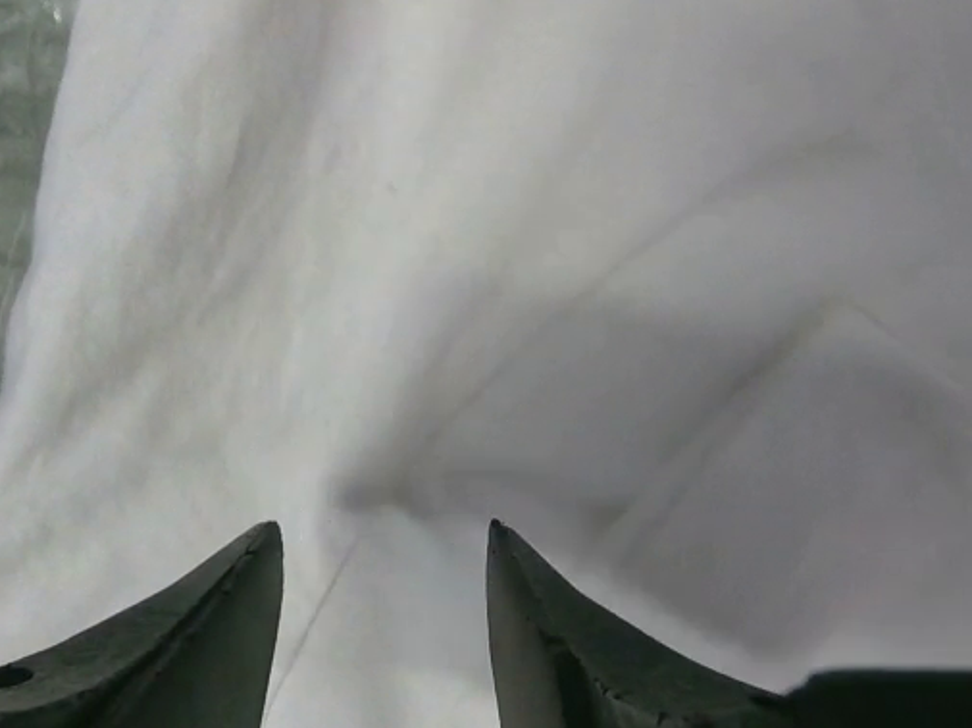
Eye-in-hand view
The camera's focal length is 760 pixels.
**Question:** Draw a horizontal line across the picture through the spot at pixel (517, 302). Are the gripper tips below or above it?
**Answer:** below

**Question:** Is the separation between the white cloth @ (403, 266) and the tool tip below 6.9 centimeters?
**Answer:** yep

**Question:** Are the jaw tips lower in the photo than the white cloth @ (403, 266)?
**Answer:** yep

